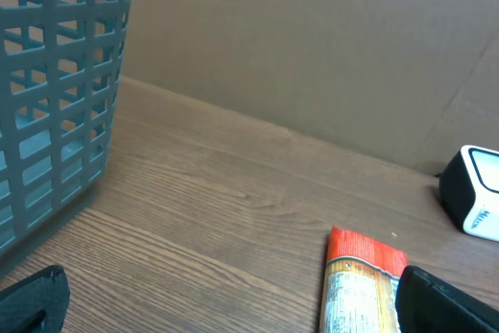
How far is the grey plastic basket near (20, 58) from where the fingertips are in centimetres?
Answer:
16.7 cm.
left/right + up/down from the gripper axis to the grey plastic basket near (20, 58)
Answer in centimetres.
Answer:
11.3 cm left; 5.5 cm up.
